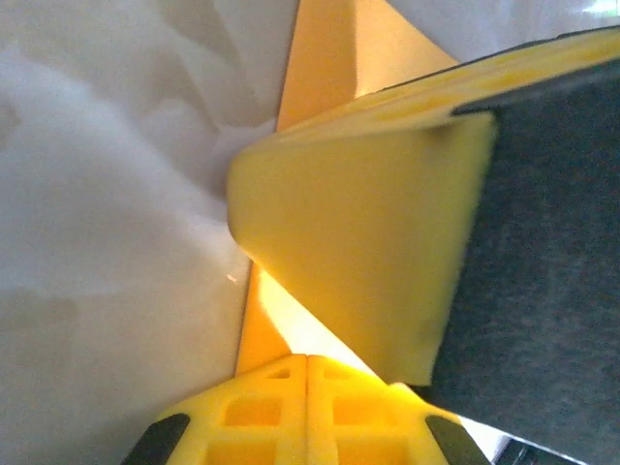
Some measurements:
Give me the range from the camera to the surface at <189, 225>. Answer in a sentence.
Its depth is about 6.4 centimetres.
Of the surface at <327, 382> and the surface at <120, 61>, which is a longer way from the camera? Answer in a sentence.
My answer is the surface at <327, 382>.
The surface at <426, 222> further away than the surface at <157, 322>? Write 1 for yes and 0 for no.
0
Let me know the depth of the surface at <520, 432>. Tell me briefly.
4.9 centimetres or so.
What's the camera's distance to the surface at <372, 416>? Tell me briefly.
7.2 centimetres, roughly.
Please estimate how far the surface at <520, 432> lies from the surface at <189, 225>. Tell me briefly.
Just about 5.7 centimetres.
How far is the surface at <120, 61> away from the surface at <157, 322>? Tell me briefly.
Around 4.0 centimetres.
